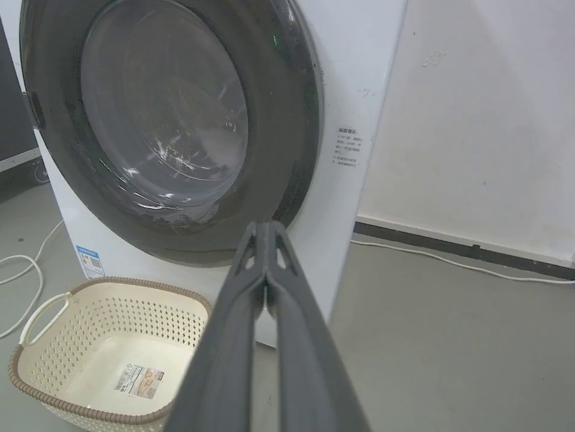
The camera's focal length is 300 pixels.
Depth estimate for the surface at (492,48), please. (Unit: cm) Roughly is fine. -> 71cm
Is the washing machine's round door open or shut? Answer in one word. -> Shut
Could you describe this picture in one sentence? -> A robot gripper points toward a white front-loading washing machine with a large round dark-rimmed door, with a cream plastic basket on the grey floor beside it.
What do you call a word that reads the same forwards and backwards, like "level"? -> It is called a palindrome.
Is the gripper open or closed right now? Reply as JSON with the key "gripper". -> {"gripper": "closed"}
